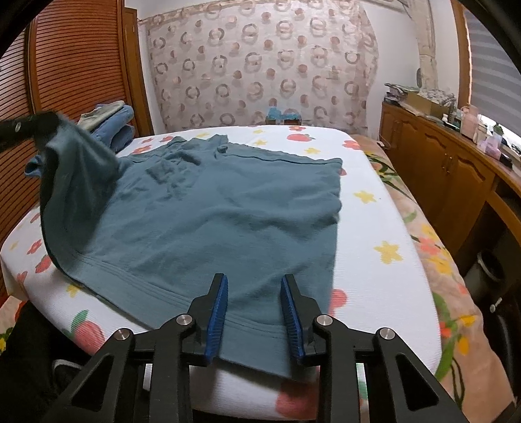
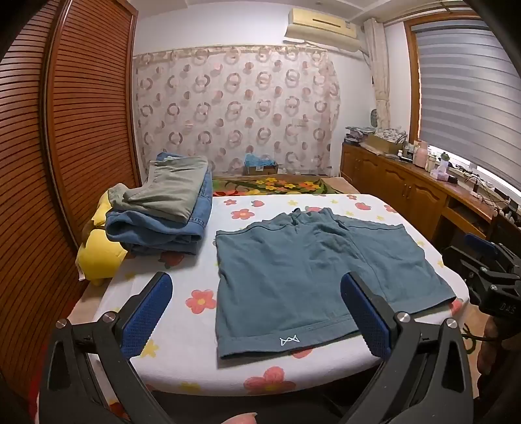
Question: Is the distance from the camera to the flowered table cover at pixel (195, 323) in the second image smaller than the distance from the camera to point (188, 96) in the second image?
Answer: yep

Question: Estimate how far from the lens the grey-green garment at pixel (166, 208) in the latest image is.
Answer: approx. 28.0 cm

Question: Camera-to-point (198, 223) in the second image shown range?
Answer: approx. 31.1 cm

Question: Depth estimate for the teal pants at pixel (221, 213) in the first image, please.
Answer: approx. 18.9 cm

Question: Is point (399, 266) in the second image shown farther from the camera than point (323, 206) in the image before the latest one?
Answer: yep

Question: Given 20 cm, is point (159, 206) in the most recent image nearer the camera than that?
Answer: nope

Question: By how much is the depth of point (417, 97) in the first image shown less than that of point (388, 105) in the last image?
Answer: 35.1 cm

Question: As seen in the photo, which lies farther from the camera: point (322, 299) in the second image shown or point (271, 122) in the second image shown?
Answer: point (271, 122) in the second image shown

